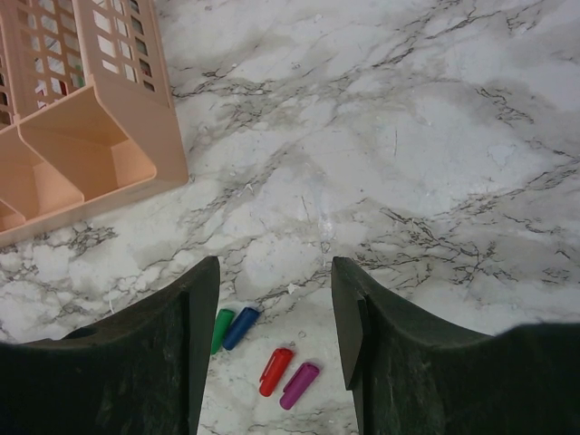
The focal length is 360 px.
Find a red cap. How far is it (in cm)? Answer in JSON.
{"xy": [283, 355], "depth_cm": 27.7}
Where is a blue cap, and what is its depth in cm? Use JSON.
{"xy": [248, 316], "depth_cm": 28.9}
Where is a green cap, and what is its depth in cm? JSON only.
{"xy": [227, 316], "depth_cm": 29.7}
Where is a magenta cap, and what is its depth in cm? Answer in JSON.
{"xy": [306, 373], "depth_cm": 27.0}
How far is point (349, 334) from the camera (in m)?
0.108
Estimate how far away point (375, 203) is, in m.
0.263
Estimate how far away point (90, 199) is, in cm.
31.4
